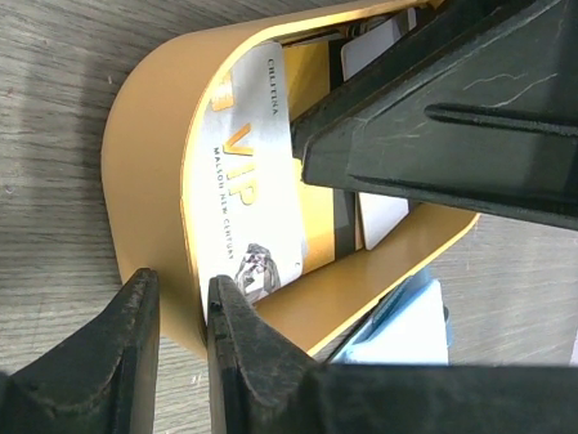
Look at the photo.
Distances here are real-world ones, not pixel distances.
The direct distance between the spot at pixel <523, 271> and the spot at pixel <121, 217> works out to 42 cm.
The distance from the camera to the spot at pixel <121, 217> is 15 cm.
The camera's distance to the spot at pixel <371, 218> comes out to 23 cm.
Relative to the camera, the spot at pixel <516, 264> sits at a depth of 47 cm.
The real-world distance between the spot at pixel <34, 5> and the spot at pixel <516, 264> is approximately 43 cm.
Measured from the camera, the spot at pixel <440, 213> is 26 cm away.
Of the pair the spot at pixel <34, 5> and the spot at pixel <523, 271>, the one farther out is the spot at pixel <523, 271>.
